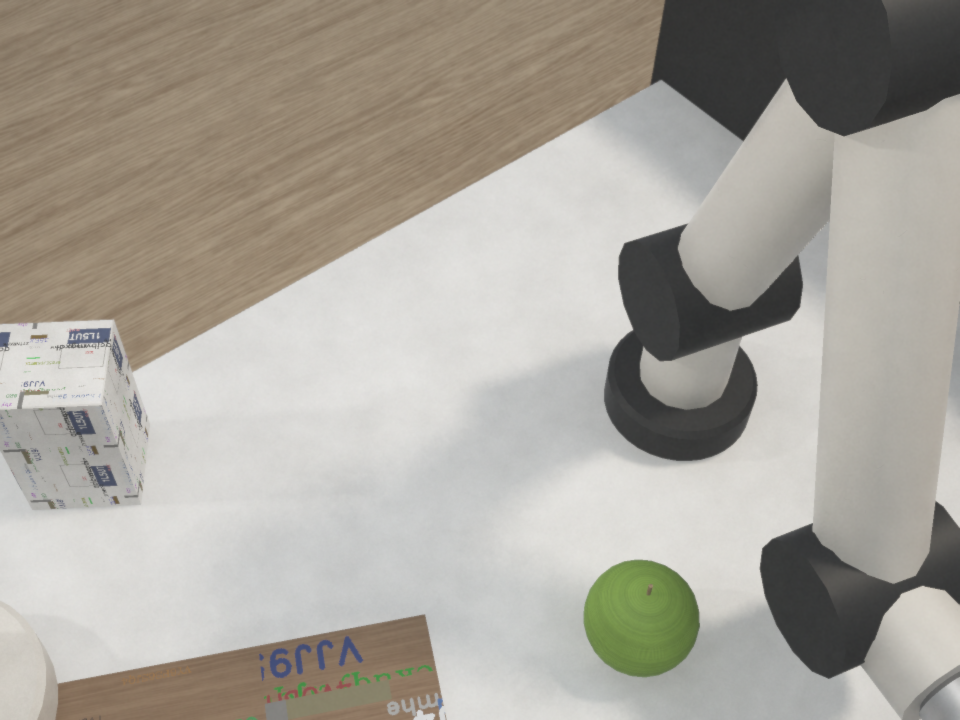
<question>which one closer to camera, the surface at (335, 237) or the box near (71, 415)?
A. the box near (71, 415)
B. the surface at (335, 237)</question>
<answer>A</answer>
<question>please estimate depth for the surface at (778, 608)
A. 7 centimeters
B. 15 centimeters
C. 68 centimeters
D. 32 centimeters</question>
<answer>C</answer>
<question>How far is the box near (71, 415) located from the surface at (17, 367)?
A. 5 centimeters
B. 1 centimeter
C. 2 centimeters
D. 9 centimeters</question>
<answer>A</answer>
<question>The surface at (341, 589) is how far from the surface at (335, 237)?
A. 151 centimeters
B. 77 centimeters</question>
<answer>A</answer>
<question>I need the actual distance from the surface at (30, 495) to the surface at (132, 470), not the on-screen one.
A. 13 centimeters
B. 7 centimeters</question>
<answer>B</answer>
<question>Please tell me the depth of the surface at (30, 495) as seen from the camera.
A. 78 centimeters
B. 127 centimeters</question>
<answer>A</answer>
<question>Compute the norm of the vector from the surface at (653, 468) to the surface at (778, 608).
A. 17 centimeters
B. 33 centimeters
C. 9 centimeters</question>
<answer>A</answer>
